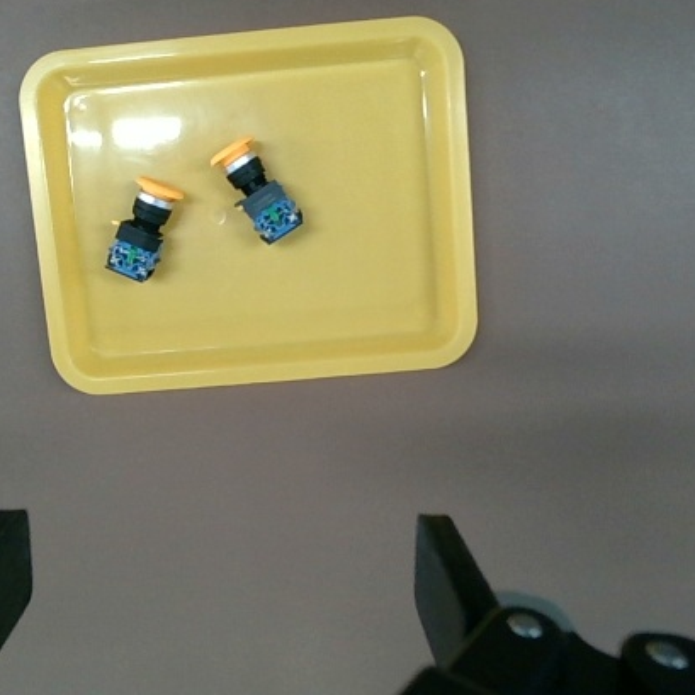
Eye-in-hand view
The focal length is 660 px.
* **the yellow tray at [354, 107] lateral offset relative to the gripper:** Right 0.079 m
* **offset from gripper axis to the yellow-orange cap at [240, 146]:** Left 0.010 m, then up 0.127 m
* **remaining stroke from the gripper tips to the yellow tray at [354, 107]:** 0.374 m
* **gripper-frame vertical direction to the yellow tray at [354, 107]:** Up
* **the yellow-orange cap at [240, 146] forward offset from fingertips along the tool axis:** 0.345 m
